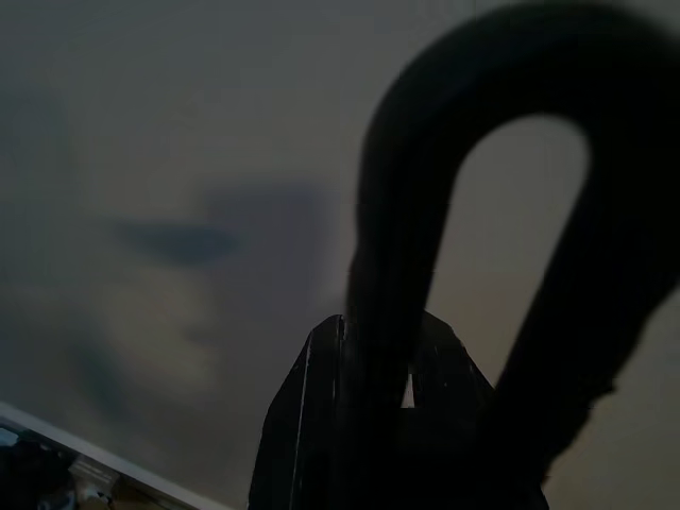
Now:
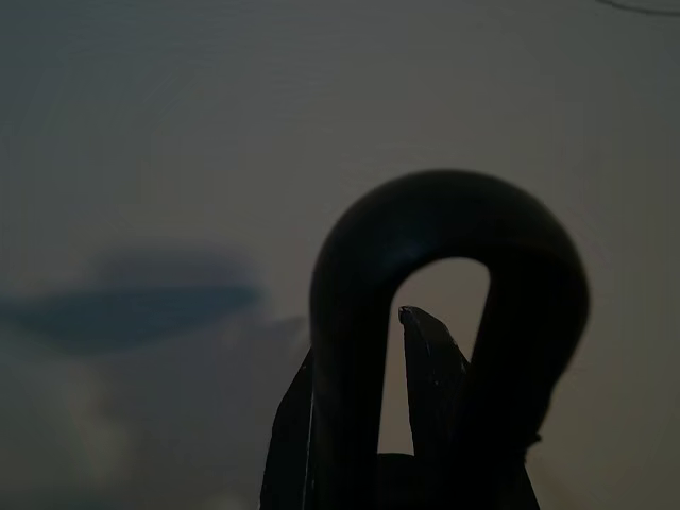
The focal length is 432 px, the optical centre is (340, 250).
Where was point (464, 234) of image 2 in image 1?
on the gripper
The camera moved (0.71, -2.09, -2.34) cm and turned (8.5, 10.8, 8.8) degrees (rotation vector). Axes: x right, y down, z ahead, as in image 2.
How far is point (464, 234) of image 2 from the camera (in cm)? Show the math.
Match in image 1: it moves with the camera, so can't triangulate
Depth by eye ≈ 7.8 cm
